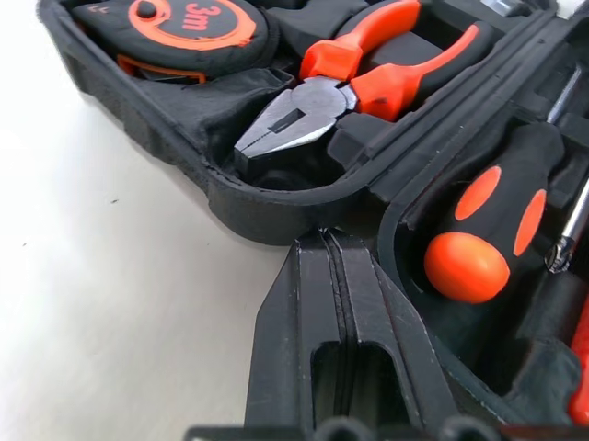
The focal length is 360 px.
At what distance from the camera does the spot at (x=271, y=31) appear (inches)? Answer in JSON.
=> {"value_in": 5.3}
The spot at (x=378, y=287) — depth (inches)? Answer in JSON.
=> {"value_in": 2.6}
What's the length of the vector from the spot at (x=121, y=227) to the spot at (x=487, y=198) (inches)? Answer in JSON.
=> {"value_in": 4.4}
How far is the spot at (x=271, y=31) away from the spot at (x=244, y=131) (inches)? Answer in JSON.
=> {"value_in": 2.1}
